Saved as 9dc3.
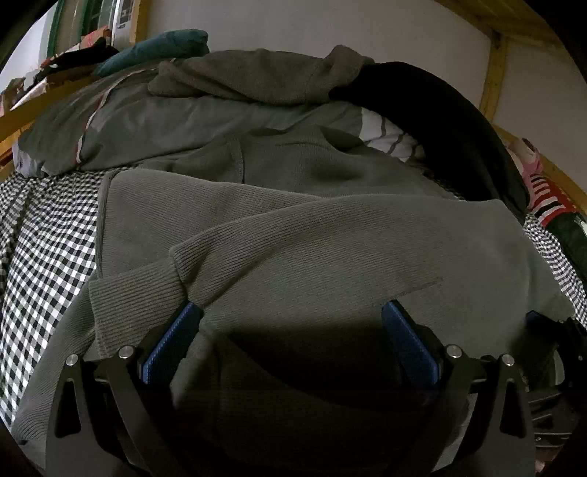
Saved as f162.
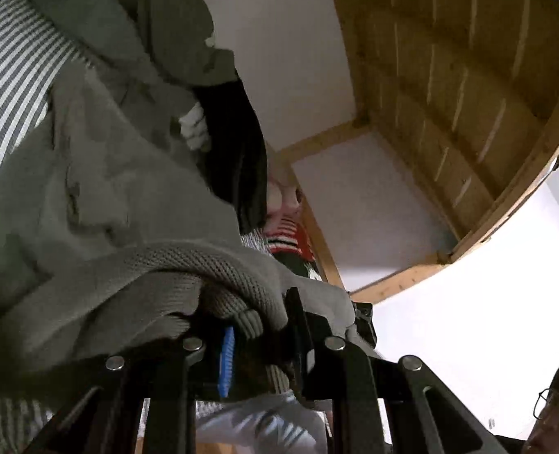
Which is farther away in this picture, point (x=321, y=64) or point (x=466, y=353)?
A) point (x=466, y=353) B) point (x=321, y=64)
B) point (x=321, y=64)

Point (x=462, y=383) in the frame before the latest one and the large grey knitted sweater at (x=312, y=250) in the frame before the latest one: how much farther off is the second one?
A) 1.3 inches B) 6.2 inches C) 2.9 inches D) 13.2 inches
C) 2.9 inches

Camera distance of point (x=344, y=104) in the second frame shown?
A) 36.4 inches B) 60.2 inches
B) 60.2 inches

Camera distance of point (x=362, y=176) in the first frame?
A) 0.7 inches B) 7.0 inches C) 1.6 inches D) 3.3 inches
B) 7.0 inches

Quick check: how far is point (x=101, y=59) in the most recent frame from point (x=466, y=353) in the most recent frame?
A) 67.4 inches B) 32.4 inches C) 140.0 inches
A) 67.4 inches

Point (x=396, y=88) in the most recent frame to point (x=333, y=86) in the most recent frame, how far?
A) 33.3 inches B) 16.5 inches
B) 16.5 inches

